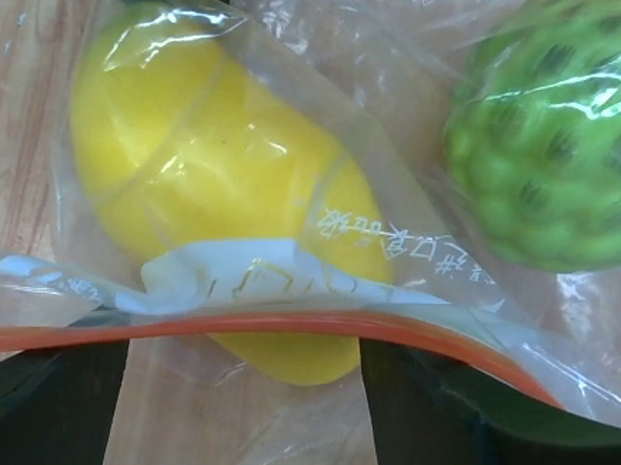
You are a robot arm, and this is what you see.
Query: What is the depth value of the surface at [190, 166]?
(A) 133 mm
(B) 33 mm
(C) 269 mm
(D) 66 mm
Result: (A)
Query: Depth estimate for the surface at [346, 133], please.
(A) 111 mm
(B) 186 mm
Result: (B)
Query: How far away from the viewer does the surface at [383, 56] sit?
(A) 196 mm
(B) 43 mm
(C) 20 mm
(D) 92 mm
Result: (A)
